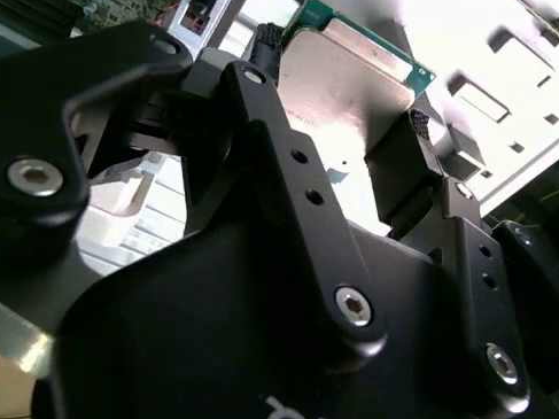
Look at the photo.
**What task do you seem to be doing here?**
Handling a computer processor with the gripper, near some circuit boards.

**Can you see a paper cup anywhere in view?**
No, there isn't one.

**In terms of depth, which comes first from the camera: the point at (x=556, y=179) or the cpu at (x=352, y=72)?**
The cpu at (x=352, y=72).

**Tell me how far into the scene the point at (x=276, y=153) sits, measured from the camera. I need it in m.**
About 0.088 m.

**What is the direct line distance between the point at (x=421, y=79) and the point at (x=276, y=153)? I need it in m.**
About 0.093 m.

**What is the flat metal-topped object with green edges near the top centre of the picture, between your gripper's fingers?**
A computer processor (CPU)

